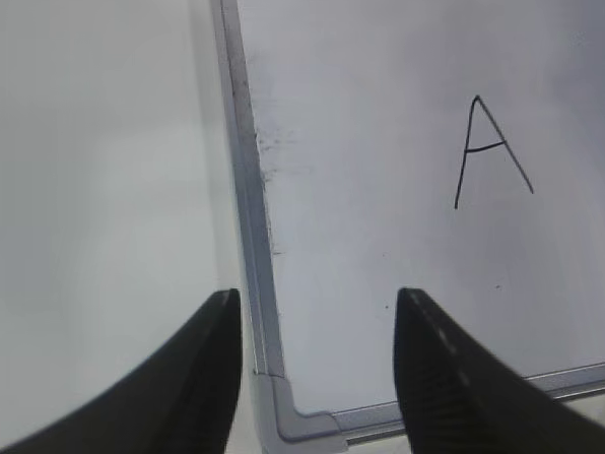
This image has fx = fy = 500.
fingertips—the white board at (372, 58) distance?
Answer: 27.1 cm
